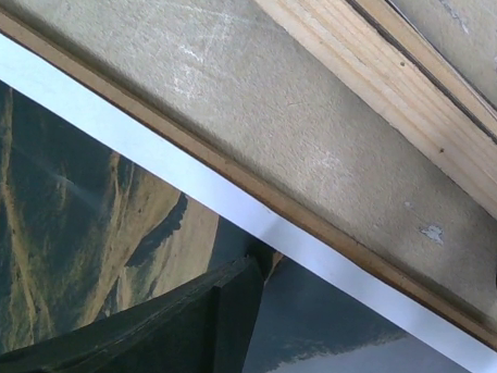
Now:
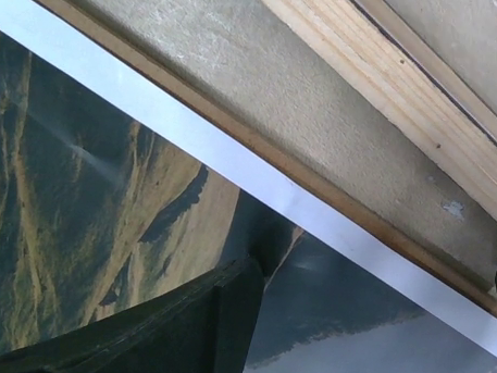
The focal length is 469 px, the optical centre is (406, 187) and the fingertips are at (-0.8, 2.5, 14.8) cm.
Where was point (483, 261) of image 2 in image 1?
[465, 283]
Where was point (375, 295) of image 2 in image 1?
[356, 317]
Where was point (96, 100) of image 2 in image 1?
[76, 133]
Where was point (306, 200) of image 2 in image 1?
[283, 226]
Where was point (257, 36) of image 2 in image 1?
[229, 67]
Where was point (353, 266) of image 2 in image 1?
[334, 290]
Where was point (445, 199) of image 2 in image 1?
[423, 224]
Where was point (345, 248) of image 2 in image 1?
[324, 272]
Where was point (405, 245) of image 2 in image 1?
[383, 270]
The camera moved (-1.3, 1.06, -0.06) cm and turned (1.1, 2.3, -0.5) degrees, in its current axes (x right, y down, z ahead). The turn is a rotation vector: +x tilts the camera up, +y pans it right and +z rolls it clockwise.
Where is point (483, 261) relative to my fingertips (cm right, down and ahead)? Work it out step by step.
In image 1: (465, 283)
Lens distortion: small
Without the rotation = (465, 283) rotated by (-1.1, -2.3, 0.5) degrees = (445, 292)
Disparity in x = 445 - 483 = -38 px
Pixels from centre = 445 - 406 = 39 px
Depth = (focal length · move right - pixels from centre · move ahead) / disparity = (469 · (-1.3) - 39 · (-0.06)) / (-38) = (-609.7 - (-2.34)) / (-38) = -607.36 / (-38) = 16.0 cm
Right of the camera = (x - centre x) · depth / focal length = (483 - 406) · 16.0 / 469 = 2.6 cm
Down from the camera = (y - centre y) · depth / focal length = (261 - 187) · 16.0 / 469 = 2.5 cm
Offset = (right, down, depth) - fingertips = (2.6, 2.5, 16.0) - (-0.8, 2.5, 14.8) = (3.4, 0.0, 1.2) cm
Would closing now pinch that exact spot? maybe
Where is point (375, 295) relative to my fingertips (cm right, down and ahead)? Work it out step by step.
In image 1: (356, 317)
Lens distortion: small
Without the rotation = (356, 317) rotated by (-1.1, -2.3, 0.5) degrees = (335, 327)
Disparity in x = 335 - 375 = -40 px
Pixels from centre = 335 - 406 = -71 px
Depth = (focal length · move right - pixels from centre · move ahead) / disparity = (469 · (-1.3) - (-71) · (-0.06)) / (-40) = (-609.7 - 4.26) / (-40) = -613.96 / (-40) = 15.3 cm
Right of the camera = (x - centre x) · depth / focal length = (375 - 406) · 15.3 / 469 = -1.0 cm
Down from the camera = (y - centre y) · depth / focal length = (295 - 187) · 15.3 / 469 = 3.5 cm
Offset = (right, down, depth) - fingertips = (-1.0, 3.5, 15.3) - (-0.8, 2.5, 14.8) = (-0.2, 1.0, 0.5) cm
Would closing now pinch that exact spot? maybe
